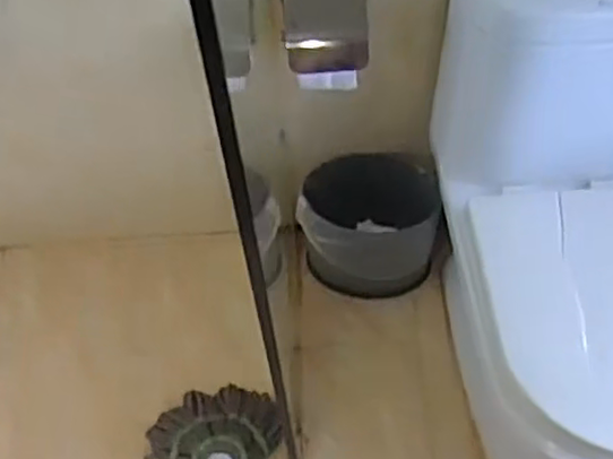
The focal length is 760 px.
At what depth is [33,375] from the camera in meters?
1.608

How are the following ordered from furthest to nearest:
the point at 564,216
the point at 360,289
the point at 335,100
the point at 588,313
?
the point at 360,289
the point at 335,100
the point at 564,216
the point at 588,313

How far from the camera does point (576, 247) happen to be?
46.64 inches

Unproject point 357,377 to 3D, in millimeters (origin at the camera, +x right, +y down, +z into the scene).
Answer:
(111, 317, 1618)

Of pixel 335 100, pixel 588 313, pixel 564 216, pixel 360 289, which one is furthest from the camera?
pixel 360 289

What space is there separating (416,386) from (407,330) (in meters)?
0.131

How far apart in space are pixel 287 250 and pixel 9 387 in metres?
0.660

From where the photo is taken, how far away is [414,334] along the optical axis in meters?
1.673

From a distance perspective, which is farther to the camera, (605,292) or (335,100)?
(335,100)

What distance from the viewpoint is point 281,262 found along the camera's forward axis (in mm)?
1716

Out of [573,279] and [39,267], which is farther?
[39,267]

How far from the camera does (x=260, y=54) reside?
1.319m

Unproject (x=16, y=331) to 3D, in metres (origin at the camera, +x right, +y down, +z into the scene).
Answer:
(-0.628, 0.222, 1.650)

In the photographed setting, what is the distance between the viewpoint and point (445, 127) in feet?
4.393

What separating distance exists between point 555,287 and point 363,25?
52.6cm

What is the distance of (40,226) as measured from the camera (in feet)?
5.447

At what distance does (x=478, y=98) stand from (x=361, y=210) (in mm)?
487

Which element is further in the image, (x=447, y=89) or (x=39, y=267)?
(x=39, y=267)

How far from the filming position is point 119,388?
156.8cm

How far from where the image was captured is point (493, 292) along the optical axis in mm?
1147

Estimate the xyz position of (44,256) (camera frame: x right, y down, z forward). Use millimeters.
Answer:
(-572, 58, 1666)

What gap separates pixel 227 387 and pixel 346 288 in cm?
34.8

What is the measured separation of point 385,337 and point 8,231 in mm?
854
